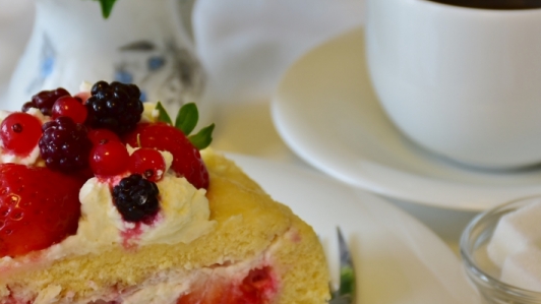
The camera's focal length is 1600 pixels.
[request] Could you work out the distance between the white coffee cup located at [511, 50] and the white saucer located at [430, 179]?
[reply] 1.9 inches.
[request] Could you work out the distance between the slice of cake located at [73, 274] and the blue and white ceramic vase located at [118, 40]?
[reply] 5.1 inches.
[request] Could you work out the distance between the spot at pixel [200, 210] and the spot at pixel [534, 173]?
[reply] 5.5 inches.
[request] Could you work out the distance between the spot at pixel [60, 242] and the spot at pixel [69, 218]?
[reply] 0.3 inches.
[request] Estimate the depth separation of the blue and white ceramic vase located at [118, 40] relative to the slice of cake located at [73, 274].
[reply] 4.2 inches.
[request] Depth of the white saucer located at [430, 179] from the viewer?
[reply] 20.2 inches.
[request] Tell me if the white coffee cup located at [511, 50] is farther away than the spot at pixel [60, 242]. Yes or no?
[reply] Yes.
